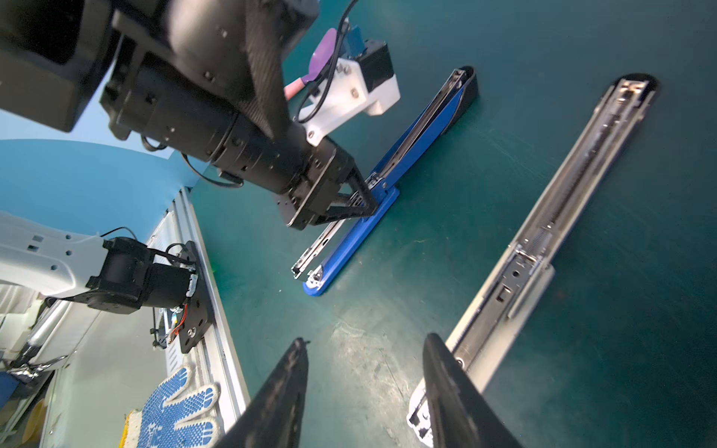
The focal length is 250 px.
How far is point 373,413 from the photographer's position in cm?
21.3

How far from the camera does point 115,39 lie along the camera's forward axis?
0.412 ft

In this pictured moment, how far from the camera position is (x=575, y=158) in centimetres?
17.7

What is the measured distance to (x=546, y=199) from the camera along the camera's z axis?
0.178 meters

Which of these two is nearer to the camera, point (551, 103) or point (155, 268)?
point (551, 103)

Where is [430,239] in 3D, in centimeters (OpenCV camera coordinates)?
(6.6, 3.0, 24.1)

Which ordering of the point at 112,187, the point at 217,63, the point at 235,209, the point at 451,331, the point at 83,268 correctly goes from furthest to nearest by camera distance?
1. the point at 112,187
2. the point at 235,209
3. the point at 83,268
4. the point at 451,331
5. the point at 217,63

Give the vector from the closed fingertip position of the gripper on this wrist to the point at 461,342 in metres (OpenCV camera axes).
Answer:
(0.073, 0.043, 0.087)

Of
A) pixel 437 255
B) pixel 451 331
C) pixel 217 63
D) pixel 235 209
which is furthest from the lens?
pixel 235 209

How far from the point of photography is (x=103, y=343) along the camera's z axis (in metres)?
0.568

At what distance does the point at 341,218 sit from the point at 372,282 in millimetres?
72

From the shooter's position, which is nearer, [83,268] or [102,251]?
[83,268]

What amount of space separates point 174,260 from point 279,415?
476 mm

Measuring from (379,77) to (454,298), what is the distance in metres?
0.177

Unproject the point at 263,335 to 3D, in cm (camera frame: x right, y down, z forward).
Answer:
(-12.2, 15.2, 31.4)

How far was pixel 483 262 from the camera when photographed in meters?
0.209

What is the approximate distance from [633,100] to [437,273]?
177mm

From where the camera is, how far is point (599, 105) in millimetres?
181

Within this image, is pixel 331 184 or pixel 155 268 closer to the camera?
pixel 331 184

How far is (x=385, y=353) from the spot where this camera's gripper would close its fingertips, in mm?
152

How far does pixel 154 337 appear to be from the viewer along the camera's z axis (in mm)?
455

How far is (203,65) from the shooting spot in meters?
0.126

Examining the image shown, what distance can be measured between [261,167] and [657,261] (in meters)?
0.263

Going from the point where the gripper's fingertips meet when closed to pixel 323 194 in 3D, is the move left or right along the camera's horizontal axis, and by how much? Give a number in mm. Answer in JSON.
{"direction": "left", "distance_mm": 27}

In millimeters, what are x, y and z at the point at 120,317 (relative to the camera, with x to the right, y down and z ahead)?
(-546, 241, 569)

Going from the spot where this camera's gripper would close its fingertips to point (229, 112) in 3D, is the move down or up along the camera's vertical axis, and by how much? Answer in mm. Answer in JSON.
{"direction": "up", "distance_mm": 103}

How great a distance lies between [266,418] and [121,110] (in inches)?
6.28
